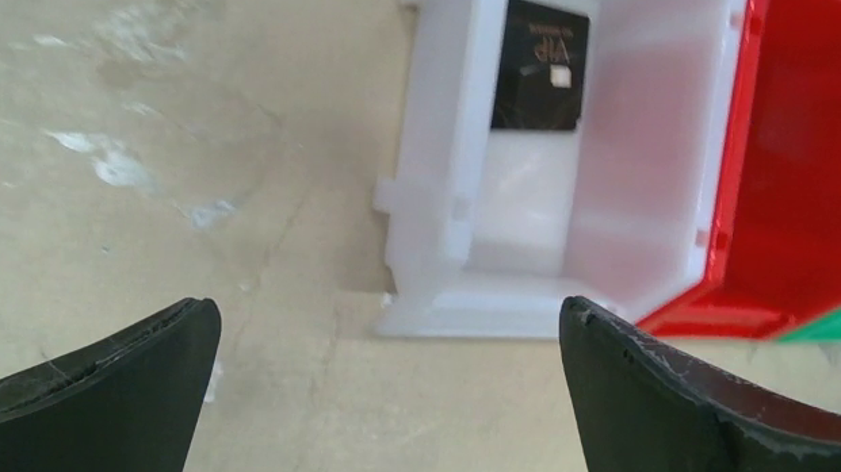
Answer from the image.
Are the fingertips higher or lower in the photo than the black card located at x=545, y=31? Lower.
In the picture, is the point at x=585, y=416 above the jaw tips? No.
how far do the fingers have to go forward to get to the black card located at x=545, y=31 17.4 cm.
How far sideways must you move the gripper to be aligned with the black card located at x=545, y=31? Right: 7.0 cm.
